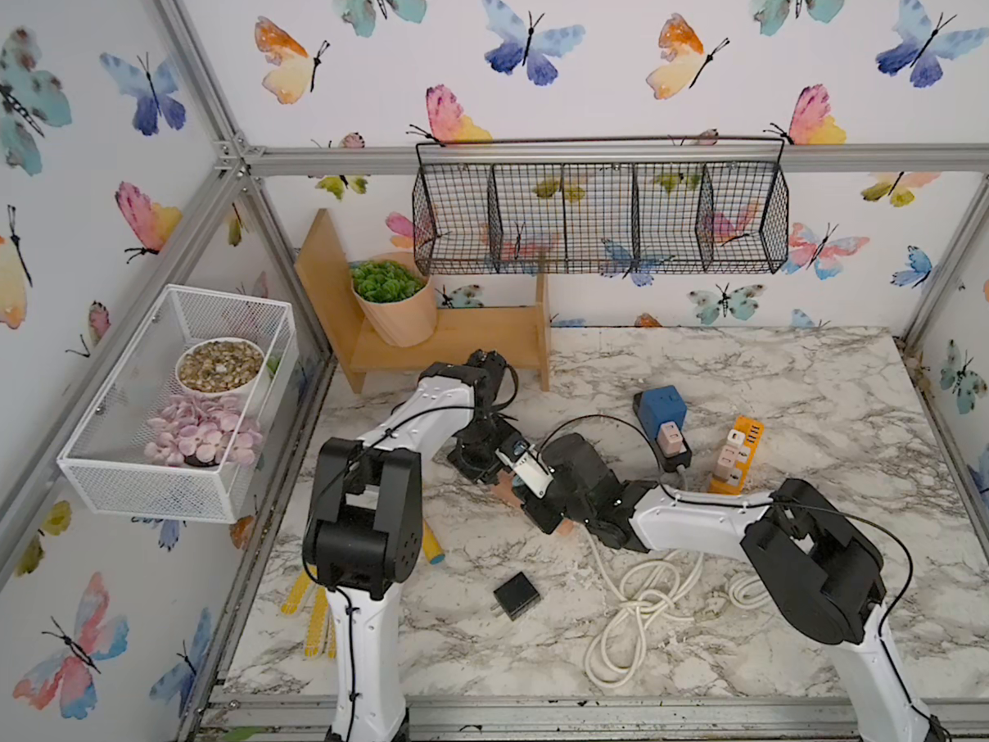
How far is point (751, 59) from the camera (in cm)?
87.1
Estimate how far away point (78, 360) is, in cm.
68.0
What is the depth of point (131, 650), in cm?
75.3
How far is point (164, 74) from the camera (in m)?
0.823
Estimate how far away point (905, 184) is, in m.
1.018
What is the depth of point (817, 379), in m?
1.166
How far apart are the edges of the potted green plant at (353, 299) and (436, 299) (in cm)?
13.8
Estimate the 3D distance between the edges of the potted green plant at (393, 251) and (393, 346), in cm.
16.6
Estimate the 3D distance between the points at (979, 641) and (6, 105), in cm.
131.5
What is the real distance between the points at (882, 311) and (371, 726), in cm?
111.4
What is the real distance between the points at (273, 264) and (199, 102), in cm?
27.3
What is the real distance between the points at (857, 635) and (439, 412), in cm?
46.2
